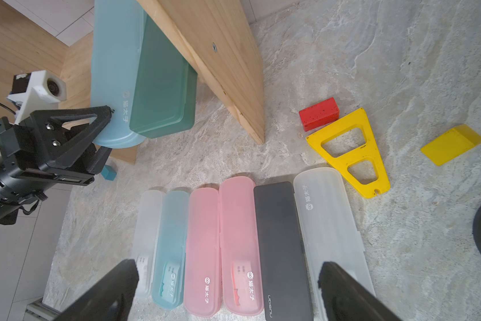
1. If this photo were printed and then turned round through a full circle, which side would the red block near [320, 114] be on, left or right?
right
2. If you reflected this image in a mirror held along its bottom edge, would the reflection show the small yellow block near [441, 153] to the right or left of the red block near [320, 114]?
right
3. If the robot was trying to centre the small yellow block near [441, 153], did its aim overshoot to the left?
yes
